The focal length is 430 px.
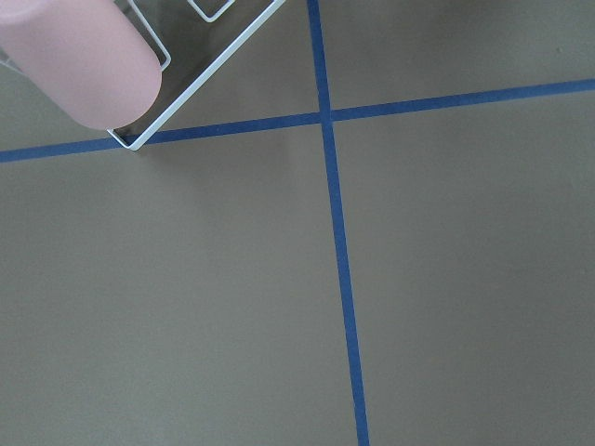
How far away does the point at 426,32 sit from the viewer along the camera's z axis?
14.68 inches

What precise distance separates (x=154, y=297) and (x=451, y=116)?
30.4cm

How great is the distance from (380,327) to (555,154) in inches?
8.38

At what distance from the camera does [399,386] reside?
38.1 centimetres

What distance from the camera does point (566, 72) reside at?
0.371m

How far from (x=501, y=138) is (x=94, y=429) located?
44.2cm

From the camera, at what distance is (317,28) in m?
0.375

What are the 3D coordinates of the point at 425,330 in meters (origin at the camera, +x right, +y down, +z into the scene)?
(0.112, 0.092, 0.379)

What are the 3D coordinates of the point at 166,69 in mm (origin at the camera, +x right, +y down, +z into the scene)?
(-114, -136, 376)

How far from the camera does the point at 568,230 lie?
0.374 meters

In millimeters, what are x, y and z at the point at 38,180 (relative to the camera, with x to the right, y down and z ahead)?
(-230, -40, 383)

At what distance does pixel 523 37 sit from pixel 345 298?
273 millimetres

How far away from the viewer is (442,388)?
1.246ft

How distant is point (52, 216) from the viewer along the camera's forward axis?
38.3 centimetres

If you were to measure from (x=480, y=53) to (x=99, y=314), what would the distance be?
404mm

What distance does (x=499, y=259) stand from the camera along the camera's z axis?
0.376 m

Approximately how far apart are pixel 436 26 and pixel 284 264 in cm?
24.4

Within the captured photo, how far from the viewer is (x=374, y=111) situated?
1.231 feet
